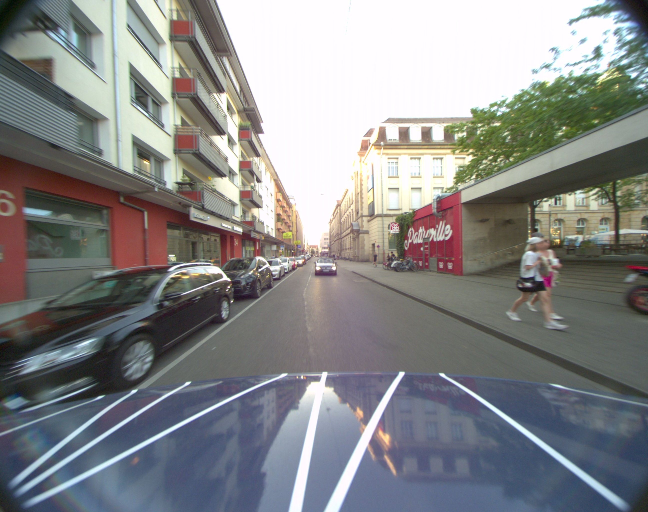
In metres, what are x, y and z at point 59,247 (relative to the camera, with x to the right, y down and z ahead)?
(-9.15, -0.38, 7.83)

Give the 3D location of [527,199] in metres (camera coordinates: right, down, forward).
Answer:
(11.47, -3.33, 12.93)

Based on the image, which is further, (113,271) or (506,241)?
(506,241)

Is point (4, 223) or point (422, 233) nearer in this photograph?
point (4, 223)

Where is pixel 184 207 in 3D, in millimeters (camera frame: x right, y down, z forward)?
(-6634, -2384, 10721)

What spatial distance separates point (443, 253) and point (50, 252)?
18.9 metres

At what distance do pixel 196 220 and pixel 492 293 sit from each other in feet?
42.8

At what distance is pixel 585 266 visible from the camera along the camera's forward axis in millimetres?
9840

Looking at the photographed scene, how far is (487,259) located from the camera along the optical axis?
13.1 m

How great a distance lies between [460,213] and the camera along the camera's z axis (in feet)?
43.2

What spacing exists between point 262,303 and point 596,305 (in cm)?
983

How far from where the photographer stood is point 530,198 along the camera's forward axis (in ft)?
41.8

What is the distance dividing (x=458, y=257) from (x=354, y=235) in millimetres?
30081

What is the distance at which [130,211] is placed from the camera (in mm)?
8688

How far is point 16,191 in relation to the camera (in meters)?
5.39

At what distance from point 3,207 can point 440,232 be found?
1835cm

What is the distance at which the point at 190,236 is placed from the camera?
3891 cm

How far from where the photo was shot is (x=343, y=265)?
3218 centimetres

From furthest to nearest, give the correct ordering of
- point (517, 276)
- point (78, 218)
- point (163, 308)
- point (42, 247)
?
point (42, 247) > point (78, 218) > point (517, 276) > point (163, 308)

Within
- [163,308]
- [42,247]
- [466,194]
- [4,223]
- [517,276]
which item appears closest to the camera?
[163,308]

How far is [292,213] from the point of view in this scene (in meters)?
68.8

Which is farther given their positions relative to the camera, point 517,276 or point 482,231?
point 482,231

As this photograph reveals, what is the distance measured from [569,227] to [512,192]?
35682mm
